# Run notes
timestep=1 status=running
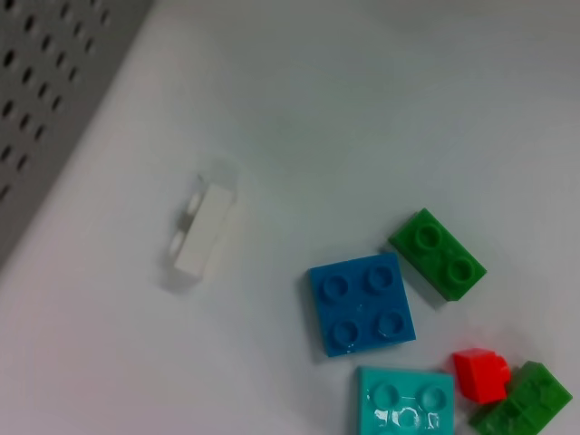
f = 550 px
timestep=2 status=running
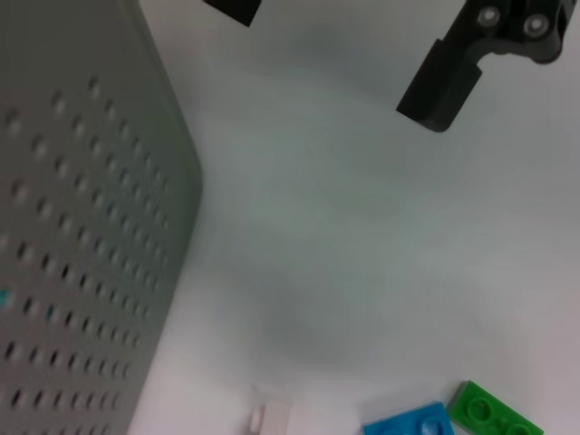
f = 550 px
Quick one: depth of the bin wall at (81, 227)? ~13.9 centimeters.
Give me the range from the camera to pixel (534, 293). ~22.3 centimeters.
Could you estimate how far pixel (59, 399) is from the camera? ~14.7 centimeters.
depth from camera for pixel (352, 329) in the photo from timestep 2 ~22.2 centimeters.
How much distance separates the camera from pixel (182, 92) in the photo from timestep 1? ~20.4 centimeters.
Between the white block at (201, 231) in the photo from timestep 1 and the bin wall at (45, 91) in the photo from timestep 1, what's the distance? ~6.8 centimeters.
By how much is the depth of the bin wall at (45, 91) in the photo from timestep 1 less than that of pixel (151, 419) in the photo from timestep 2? 6.1 centimeters.
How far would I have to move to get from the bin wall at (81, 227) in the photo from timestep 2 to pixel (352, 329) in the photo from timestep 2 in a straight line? ~12.2 centimeters.
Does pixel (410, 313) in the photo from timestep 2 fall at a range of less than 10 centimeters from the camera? No.
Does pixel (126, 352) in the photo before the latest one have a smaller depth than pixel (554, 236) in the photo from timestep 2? Yes.
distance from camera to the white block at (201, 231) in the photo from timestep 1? ~19.7 centimeters.
